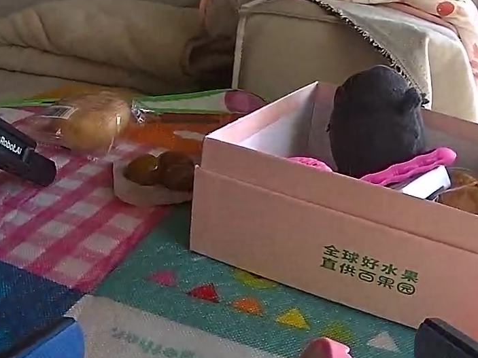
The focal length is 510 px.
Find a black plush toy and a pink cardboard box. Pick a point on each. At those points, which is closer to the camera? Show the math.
Black plush toy: at (374, 128), depth ≈ 33.9 cm
Pink cardboard box: at (389, 254), depth ≈ 23.1 cm
Depths: 23.1 < 33.9
Closer: pink cardboard box
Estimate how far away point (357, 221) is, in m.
0.23
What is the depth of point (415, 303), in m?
0.23
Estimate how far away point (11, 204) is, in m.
0.30
